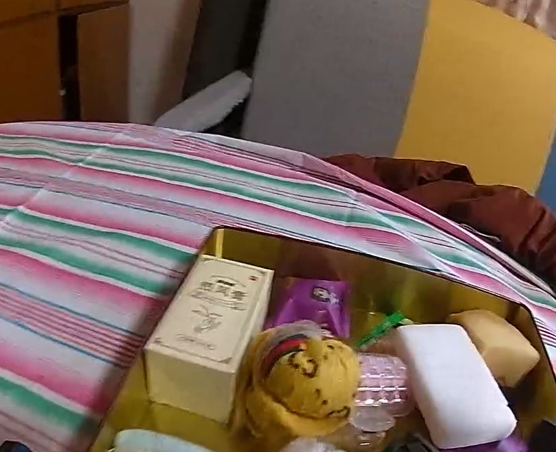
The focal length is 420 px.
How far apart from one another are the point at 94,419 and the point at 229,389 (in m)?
0.089

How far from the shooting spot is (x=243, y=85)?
3.259ft

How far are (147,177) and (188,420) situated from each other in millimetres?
327

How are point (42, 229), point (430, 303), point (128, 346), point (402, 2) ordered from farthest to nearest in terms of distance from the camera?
point (402, 2) → point (42, 229) → point (430, 303) → point (128, 346)

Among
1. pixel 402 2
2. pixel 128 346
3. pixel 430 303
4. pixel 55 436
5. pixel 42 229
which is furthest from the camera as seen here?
pixel 402 2

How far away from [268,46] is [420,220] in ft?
2.240

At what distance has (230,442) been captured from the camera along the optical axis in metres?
0.221

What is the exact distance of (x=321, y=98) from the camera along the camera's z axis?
1003mm

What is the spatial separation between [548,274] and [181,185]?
465mm

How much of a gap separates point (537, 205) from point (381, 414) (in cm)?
42.7

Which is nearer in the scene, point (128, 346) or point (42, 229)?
point (128, 346)

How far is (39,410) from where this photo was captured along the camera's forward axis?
0.211m

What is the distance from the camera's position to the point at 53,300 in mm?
293

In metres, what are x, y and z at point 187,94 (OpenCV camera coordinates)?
(-0.246, -0.391, 1.171)

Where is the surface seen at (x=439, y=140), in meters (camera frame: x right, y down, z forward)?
(0.394, -0.221, 0.963)

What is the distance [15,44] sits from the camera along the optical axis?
781mm

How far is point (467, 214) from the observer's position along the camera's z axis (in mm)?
526

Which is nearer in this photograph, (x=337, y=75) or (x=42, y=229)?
(x=42, y=229)

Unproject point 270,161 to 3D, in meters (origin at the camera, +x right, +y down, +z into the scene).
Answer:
(-0.008, -0.085, 0.553)

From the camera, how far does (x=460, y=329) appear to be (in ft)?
0.935

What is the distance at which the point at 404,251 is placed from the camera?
16.78 inches

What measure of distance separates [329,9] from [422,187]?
0.566 metres

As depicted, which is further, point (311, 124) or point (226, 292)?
point (311, 124)
